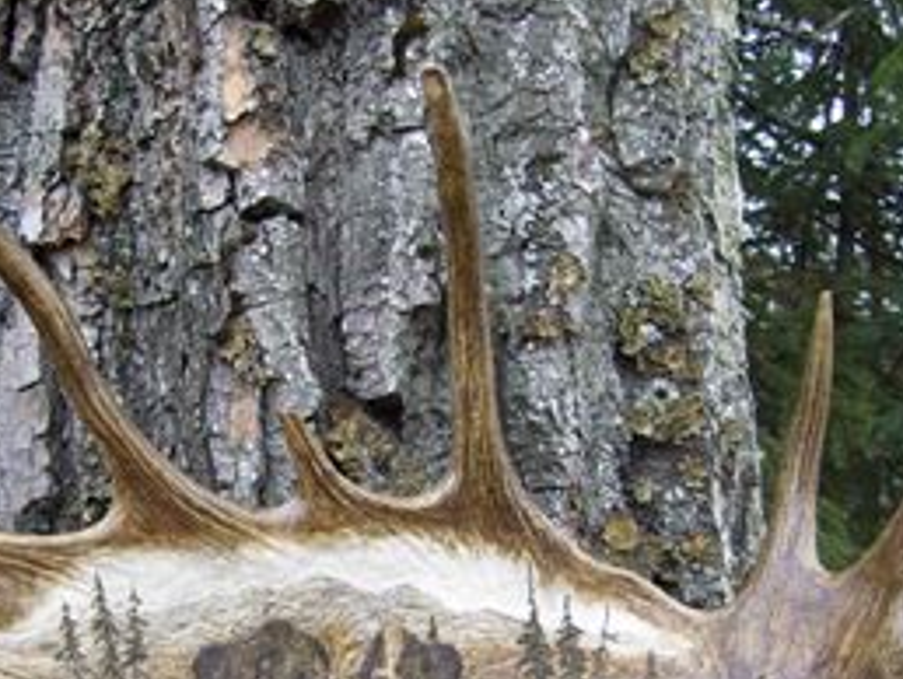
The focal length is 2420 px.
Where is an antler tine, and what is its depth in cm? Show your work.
Location: (467, 306)
Edges: (435, 68), (488, 502)
Span in pixels = sqrt((488 - 435)**2 + (502 - 68)**2) = 437 px
Real span ~ 26.3 cm
Distance from the camera = focal length * real span / span in pixels = 2420 * 26.3 / 437 = 145.6 cm
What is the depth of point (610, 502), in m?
1.554
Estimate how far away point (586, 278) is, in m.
1.575
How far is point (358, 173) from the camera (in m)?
1.579
